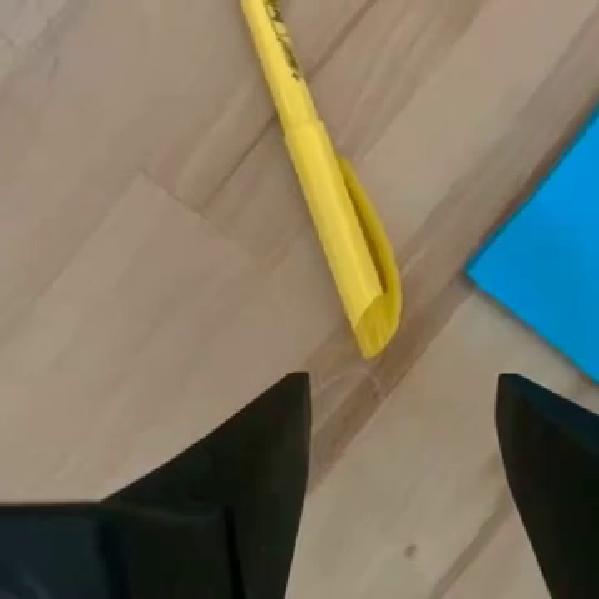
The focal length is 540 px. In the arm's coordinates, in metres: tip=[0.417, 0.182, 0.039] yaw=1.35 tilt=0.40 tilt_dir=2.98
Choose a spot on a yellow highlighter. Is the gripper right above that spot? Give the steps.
Yellow highlighter: pixel (355, 242)
Spot straight below the gripper: (390, 375)
Offset right in the picture ≈ -0.010 m
Offset up in the picture ≈ 0.035 m
Picture right, in the arm's axes = (cos(yaw), sin(yaw)) = (cos(1.35), sin(1.35)) = (0.219, 0.976)
Picture up, in the arm's axes = (-sin(yaw), cos(yaw)) = (-0.976, 0.219)
Move = offset right * picture right + offset up * picture up = -0.010 * (0.219, 0.976) + 0.035 * (-0.976, 0.219) = (-0.036, -0.002) m
Target = tip + move = (0.417, 0.182) + (-0.036, -0.002) = (0.381, 0.180) m
Length of the move = sqrt((-0.036)^2 + (-0.002)^2) = 0.036 m
Lined up (within 0.02 m)? 0.036 >= 0.02, so no
